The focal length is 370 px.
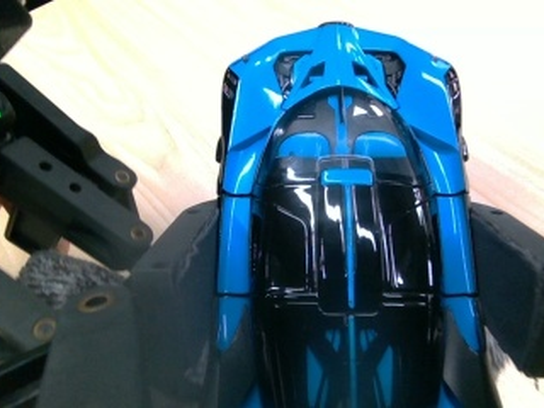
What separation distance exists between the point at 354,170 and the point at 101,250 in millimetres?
90

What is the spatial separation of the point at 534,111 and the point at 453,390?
22.6 centimetres

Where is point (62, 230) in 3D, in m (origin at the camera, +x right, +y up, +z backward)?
(-0.068, -0.009, -0.127)

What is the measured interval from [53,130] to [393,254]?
11.3 cm

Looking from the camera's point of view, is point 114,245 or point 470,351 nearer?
point 470,351

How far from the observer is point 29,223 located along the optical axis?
13.2 cm

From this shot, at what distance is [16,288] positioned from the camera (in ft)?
0.318

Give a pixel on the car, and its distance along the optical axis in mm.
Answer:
(347, 170), 79 mm

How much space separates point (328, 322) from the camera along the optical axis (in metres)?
0.077

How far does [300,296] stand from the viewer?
78mm

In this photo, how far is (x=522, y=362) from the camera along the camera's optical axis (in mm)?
65

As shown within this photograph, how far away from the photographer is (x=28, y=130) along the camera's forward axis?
0.127 metres

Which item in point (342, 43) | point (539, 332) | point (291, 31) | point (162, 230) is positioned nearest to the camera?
point (539, 332)

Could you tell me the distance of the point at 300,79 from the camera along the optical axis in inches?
3.67

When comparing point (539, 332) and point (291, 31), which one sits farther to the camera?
point (291, 31)

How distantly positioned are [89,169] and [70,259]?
0.030 meters

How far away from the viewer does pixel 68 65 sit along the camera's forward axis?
0.343 meters

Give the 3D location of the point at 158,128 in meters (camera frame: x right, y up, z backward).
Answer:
(-0.082, 0.056, -0.280)
